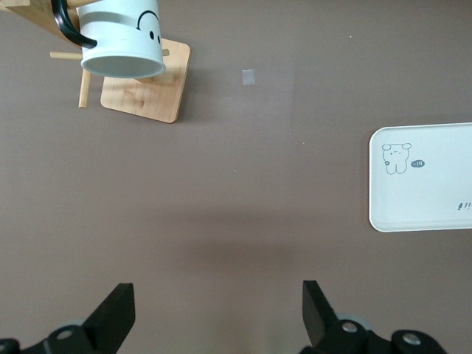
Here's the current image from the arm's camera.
Q: Based on the wrist camera image, which vertical direction must the end effector shift to point directly at the cup near [119, 36]?
up
Along the gripper's forward direction, how far do the fingertips have left to the cup near [119, 36]? A rough figure will do.
0.15 meters
What lateral correction lines the TCP up with the cup near [119, 36]? A rough figure will do.
0.12 meters left
